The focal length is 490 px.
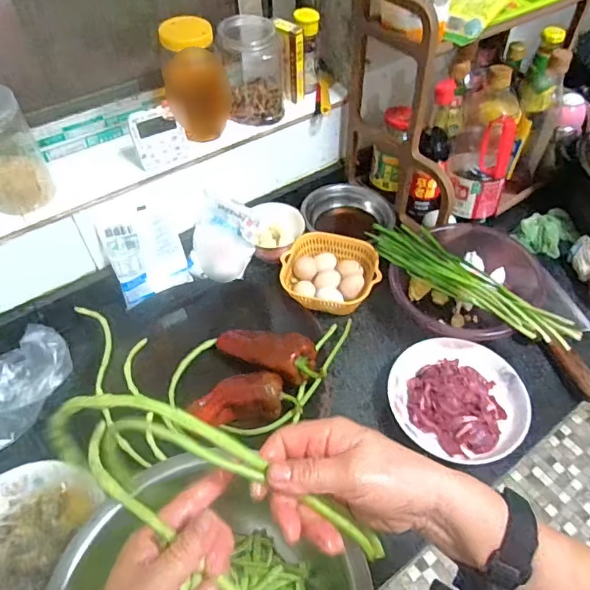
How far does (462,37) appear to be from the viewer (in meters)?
0.682

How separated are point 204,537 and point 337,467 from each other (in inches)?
3.78

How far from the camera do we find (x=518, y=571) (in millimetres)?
320

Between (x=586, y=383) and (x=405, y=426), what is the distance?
267 millimetres

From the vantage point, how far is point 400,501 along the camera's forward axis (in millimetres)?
323

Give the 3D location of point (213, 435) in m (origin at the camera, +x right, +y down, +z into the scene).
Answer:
(-0.056, 0.097, 0.338)

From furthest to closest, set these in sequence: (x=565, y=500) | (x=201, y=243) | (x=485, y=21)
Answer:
(x=565, y=500) > (x=201, y=243) > (x=485, y=21)

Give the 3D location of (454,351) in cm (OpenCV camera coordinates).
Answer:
(23.0, 8.3, 69.7)

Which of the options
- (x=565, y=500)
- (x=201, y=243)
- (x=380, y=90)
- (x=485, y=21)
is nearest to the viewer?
(x=485, y=21)

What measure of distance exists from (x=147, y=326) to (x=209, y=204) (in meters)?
0.224

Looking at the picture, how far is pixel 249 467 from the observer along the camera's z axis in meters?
0.333

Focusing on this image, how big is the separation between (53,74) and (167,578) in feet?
2.541

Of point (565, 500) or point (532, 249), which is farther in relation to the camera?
point (565, 500)

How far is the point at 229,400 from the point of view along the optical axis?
1.965 ft

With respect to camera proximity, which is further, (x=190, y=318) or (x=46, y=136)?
(x=190, y=318)

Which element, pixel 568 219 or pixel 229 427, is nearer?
pixel 229 427

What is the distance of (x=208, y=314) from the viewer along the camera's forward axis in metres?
0.844

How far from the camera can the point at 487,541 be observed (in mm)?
324

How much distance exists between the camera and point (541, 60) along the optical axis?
33.07 inches

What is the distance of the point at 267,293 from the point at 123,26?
0.497m

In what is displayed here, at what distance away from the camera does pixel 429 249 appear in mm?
760

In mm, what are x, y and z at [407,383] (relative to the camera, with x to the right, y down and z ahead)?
(159, 126, 684)

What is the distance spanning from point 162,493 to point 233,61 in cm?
65.4
